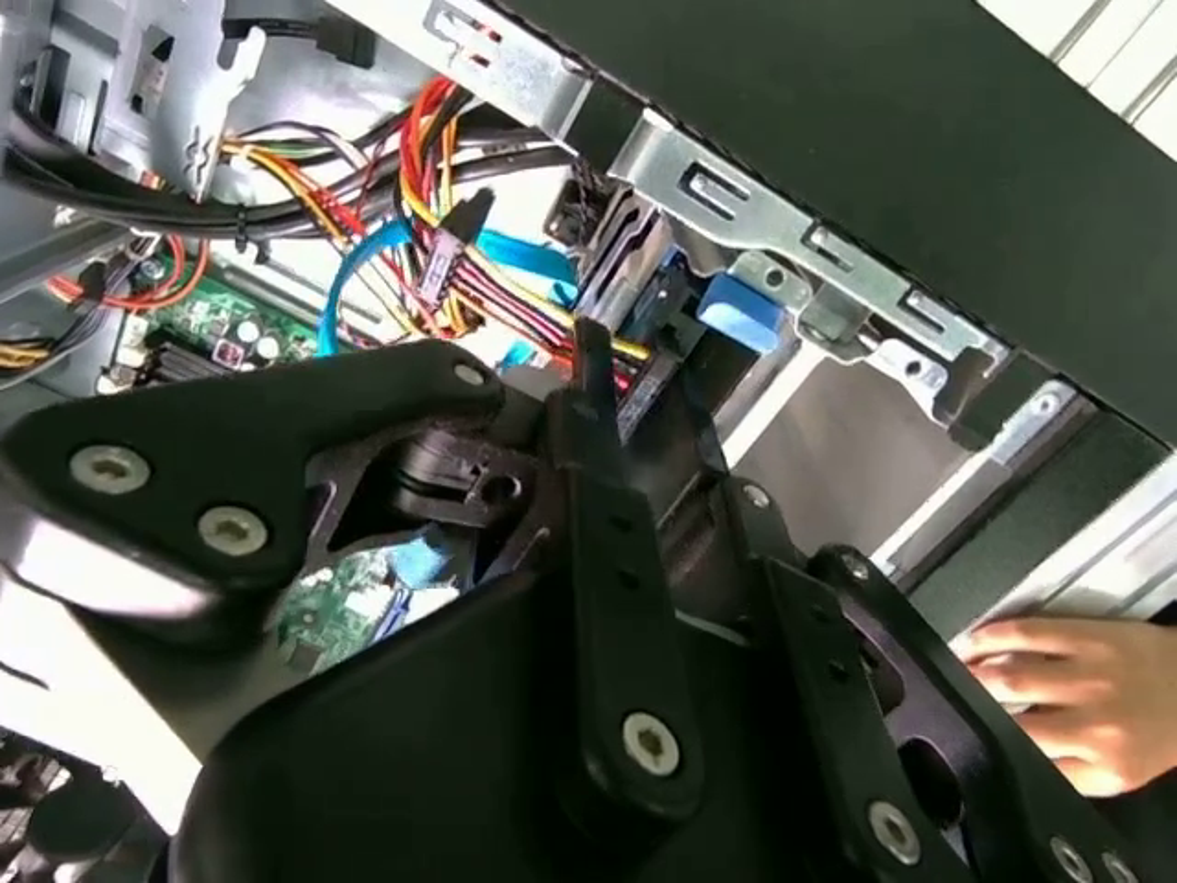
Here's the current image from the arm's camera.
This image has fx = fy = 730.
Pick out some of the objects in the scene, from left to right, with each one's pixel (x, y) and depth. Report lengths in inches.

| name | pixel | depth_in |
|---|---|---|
| black cable | [149, 210] | 8.8 |
| metal drive bracket | [171, 94] | 8.7 |
| green circuit board | [216, 319] | 11.9 |
| black cable | [232, 28] | 8.5 |
| green circuit board | [337, 611] | 15.2 |
| metal drive bracket | [469, 43] | 4.5 |
| metal drive bracket | [662, 162] | 4.8 |
| blue plastic latch | [729, 306] | 5.5 |
| metal drive bracket | [1036, 414] | 5.7 |

